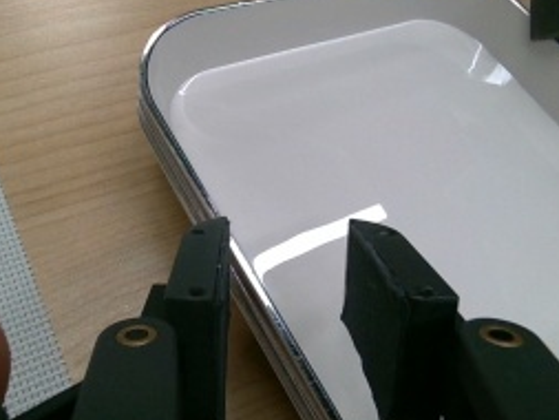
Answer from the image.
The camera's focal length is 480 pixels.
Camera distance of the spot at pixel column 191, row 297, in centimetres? I'd estimate 6.9 centimetres.
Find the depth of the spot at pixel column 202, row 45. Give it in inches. Around 5.8 inches.
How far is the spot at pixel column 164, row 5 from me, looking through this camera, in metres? Its depth is about 0.190 metres.
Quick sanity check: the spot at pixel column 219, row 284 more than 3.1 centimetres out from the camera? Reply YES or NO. YES
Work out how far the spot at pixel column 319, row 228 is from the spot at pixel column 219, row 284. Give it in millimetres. Around 72 millimetres, point to point.
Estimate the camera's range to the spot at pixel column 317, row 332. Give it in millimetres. About 121 millimetres.
